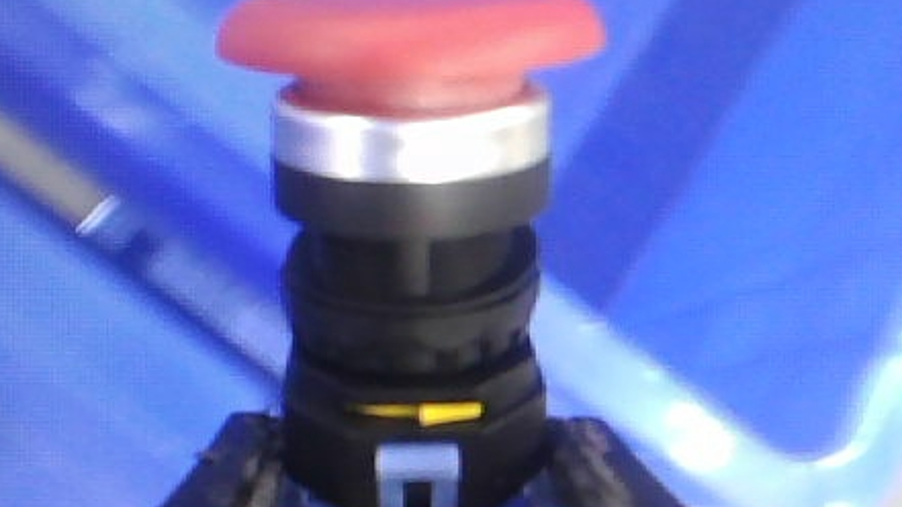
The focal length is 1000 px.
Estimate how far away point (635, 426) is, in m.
0.20
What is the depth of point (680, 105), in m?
0.42
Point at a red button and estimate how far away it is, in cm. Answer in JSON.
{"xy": [371, 48], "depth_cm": 9.2}
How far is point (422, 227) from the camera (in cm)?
9.7
